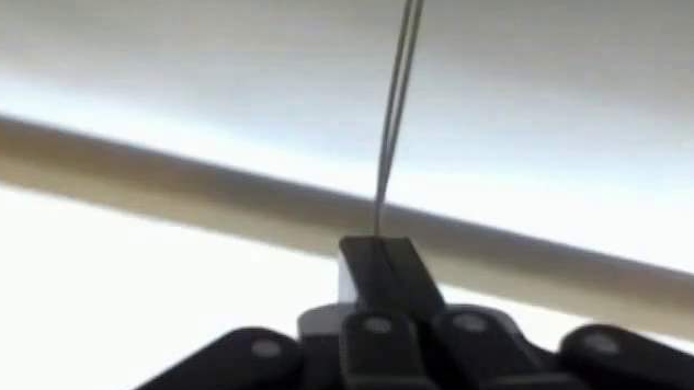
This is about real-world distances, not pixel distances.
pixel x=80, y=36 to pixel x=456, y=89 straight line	4.1 inches
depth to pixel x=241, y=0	8.4 inches
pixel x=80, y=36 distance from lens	8.3 inches
